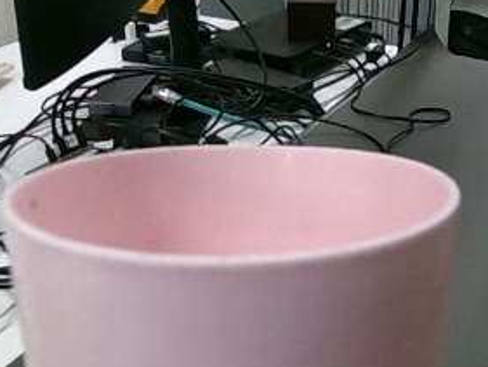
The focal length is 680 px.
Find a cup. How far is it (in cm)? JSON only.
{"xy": [231, 308], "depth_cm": 7.9}
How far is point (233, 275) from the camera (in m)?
0.08
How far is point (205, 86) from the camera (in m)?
0.89
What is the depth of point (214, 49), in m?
1.15
